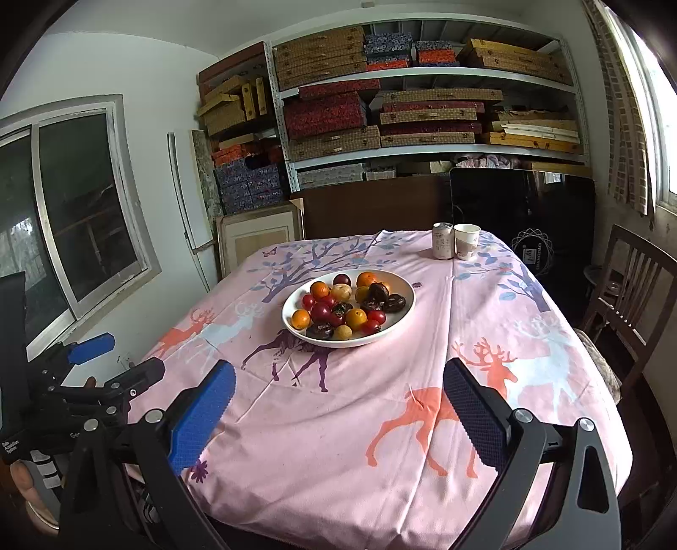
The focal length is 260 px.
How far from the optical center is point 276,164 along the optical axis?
1527 millimetres

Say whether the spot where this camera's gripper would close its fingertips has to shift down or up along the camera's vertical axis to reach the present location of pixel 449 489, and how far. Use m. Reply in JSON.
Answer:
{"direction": "down", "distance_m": 0.164}

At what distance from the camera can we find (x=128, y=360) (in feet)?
3.357

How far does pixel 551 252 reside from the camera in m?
1.120

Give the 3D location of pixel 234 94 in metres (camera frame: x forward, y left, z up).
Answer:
(1.327, 0.739, 1.350)

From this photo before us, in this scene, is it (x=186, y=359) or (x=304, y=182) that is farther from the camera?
(x=304, y=182)

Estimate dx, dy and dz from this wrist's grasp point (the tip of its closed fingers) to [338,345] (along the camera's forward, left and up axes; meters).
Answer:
(0.276, 0.004, -0.054)

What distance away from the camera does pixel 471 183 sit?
45.34 inches

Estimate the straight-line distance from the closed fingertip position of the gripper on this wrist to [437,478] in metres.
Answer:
0.200

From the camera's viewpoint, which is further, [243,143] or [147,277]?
[243,143]

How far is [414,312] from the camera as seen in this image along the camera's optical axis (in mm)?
487

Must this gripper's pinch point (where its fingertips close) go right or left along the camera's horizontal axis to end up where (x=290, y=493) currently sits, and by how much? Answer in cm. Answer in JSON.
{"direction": "left", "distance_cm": 5.4}

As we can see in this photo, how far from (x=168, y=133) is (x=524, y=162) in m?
2.222

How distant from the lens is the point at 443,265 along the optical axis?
635 mm

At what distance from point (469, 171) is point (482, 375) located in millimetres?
1186

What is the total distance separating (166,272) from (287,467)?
1510mm

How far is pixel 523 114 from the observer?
1018 millimetres

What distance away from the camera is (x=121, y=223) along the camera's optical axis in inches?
42.24

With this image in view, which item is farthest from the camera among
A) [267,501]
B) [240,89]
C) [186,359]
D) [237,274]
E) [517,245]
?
[240,89]

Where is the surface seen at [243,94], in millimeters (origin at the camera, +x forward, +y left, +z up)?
(1312, 659, 1309)

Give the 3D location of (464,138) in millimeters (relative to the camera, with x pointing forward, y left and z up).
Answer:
(1133, -679, 822)

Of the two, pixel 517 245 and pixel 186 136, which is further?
pixel 186 136

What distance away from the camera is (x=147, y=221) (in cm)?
117.8

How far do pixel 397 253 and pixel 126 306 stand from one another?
4.417 ft

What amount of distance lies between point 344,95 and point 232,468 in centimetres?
151.0

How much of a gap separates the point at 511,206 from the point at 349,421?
1358 millimetres

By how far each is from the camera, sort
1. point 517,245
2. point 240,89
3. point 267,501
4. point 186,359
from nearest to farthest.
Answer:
point 267,501 → point 186,359 → point 517,245 → point 240,89
